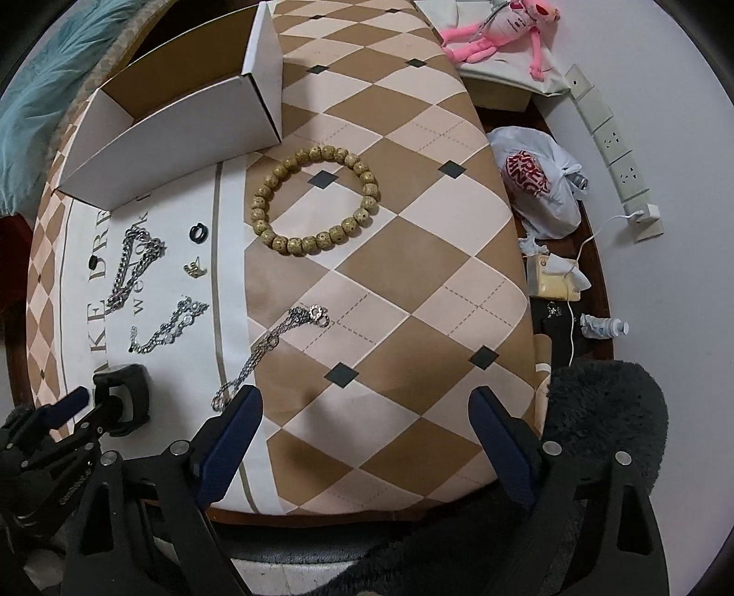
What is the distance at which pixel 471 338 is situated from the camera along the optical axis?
6.21 inches

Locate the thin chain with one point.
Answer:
(264, 348)

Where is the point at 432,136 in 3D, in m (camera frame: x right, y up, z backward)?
(0.047, 0.122, -0.165)

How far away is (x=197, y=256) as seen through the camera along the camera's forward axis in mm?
164

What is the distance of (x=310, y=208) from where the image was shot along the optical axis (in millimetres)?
164

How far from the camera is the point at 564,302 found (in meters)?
0.565

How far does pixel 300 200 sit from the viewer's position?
0.164 m

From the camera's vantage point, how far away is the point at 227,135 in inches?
5.57

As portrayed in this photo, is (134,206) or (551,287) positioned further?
(551,287)

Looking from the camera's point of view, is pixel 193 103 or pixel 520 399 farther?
pixel 520 399

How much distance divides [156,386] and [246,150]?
181 millimetres

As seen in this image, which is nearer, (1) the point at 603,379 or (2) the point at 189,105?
(2) the point at 189,105

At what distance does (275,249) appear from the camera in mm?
159

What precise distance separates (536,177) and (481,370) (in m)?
0.488

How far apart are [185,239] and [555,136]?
0.854 m

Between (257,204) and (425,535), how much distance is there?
253 mm

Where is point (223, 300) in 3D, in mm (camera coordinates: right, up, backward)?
(-89, 8, -162)

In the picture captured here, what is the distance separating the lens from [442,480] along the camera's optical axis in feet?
0.508
